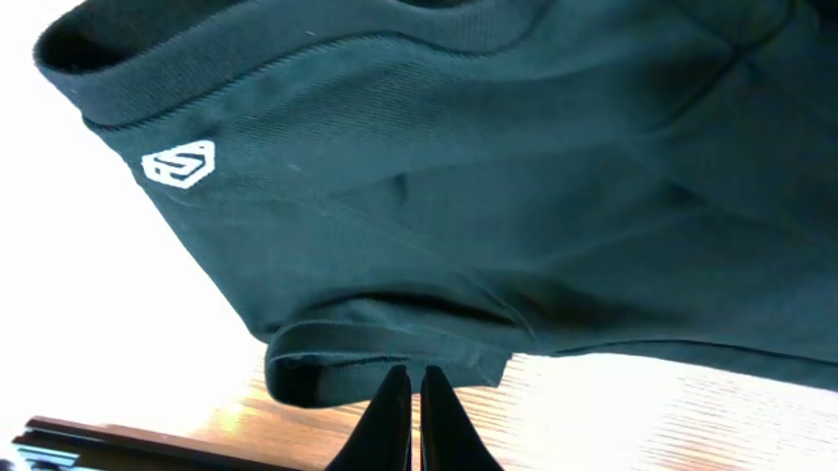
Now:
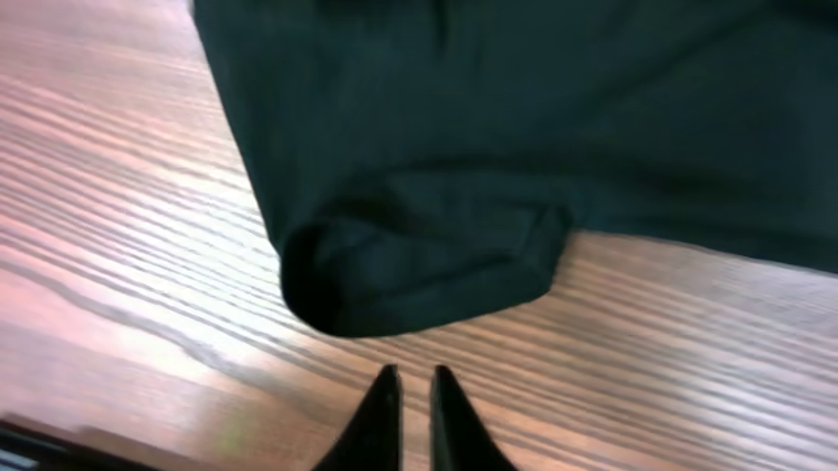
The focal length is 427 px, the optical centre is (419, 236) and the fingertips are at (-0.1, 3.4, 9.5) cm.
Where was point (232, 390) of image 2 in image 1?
[236, 409]
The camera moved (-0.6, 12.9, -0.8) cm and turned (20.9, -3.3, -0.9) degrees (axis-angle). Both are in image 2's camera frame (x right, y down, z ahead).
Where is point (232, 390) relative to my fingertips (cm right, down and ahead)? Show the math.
In image 1: (236, 409)
Lens distortion: small
Corrected for the turn = (236, 409) rotated by (-20.9, 3.3, 0.9) degrees = (217, 621)
Parallax in y = 621 - 390 = 231 px
Pixels from centre = 621 - 236 = 385 px
Depth = (focal length * move down - pixels from centre * move ahead) / parallax = (427 * 12.9 - 385 * (-0.8)) / 231 = (5508.3 - (-308)) / 231 = 5816.3 / 231 = 25.2 cm
Right of the camera: about -11.2 cm
Down from the camera: about 9.2 cm
Offset = (right, down, depth) - fingertips = (-11.2, 9.2, 25.2) - (-0.1, 3.4, 9.5) = (-11.1, 5.8, 15.7) cm
Between the fingers? no
